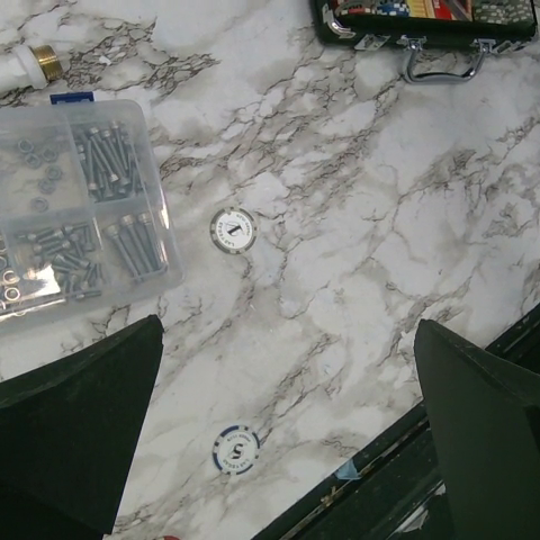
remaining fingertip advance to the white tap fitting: 0.211 m
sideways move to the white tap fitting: 0.181 m left
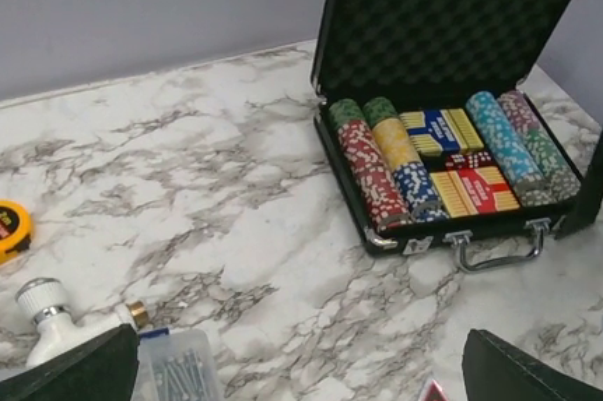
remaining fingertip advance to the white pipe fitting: 0.190 m
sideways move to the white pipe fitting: 0.224 m left
